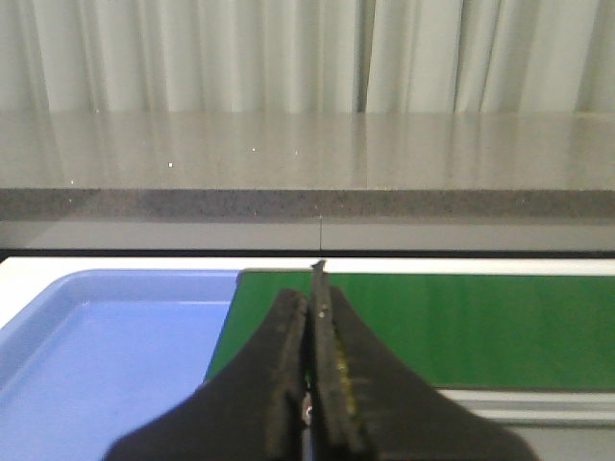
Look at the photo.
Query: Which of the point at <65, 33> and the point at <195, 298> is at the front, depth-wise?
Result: the point at <195, 298>
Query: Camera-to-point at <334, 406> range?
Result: 7.2 cm
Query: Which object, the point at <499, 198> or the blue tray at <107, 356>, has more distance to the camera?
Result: the point at <499, 198>
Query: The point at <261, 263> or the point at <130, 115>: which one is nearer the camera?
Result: the point at <261, 263>
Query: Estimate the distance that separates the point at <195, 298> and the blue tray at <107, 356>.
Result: 10.9 cm
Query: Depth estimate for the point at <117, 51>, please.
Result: 108.9 cm
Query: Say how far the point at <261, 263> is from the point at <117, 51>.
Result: 75.0 cm
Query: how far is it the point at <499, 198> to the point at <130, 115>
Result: 86.4 cm
